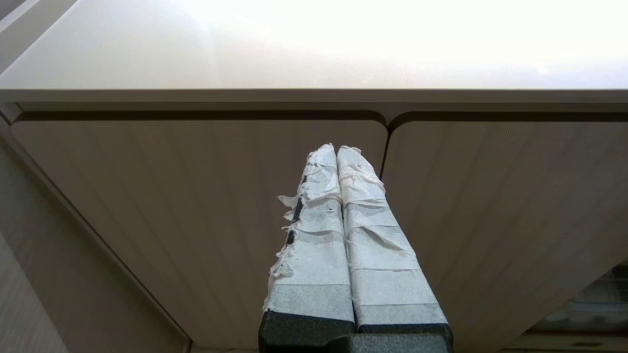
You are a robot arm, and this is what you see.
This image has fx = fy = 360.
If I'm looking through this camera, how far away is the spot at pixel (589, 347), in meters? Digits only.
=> 0.981
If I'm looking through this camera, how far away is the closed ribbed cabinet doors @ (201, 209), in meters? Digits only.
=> 0.477
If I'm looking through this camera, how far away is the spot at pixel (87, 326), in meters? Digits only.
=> 0.587
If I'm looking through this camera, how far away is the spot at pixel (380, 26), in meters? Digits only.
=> 0.394
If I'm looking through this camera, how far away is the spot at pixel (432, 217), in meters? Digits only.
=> 0.483
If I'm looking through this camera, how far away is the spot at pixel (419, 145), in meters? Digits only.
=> 0.380
